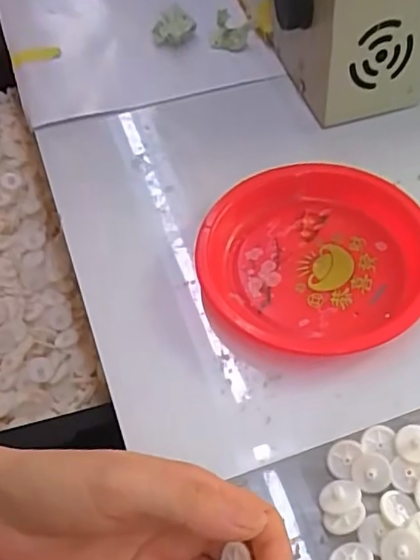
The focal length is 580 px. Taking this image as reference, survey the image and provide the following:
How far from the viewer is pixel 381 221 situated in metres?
0.397

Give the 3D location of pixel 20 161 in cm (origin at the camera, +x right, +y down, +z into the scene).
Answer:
(-19.7, -11.8, 68.7)

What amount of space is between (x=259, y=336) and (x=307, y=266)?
0.069 metres

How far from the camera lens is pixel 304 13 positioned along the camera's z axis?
43.0cm

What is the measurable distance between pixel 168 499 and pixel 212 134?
35.2cm

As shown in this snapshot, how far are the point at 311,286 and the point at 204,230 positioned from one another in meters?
0.079

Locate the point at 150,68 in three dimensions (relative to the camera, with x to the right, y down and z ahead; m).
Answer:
(-0.050, -0.187, 0.593)

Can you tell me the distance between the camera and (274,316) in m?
0.368

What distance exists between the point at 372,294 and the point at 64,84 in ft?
1.324

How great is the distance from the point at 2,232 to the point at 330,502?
1.474ft

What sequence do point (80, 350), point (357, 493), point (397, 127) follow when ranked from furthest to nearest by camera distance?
point (80, 350) → point (397, 127) → point (357, 493)

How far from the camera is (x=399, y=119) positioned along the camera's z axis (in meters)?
0.475

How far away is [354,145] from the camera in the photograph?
0.470m

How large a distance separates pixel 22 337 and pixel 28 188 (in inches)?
7.45

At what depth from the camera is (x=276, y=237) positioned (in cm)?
40.9

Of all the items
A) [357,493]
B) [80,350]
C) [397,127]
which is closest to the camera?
[357,493]

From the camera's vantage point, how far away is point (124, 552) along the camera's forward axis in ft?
0.812

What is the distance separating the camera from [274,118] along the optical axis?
497mm

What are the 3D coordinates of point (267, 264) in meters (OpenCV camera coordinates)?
(0.040, -0.008, 0.392)

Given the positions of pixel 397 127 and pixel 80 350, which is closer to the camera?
pixel 397 127

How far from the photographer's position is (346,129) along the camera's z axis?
475 mm
